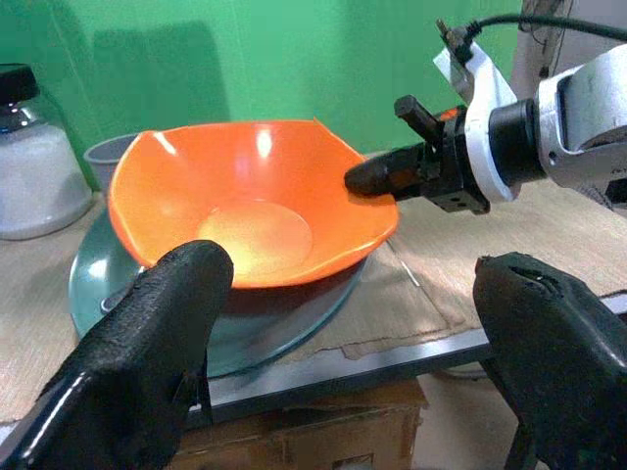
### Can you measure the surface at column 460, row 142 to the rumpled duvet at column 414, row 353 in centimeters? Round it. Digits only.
No rumpled duvet in view

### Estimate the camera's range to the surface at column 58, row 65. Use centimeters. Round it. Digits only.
43

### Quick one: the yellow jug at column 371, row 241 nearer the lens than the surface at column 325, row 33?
Not found

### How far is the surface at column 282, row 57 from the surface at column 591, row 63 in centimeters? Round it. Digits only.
35

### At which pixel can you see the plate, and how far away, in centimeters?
column 285, row 324, 27 cm

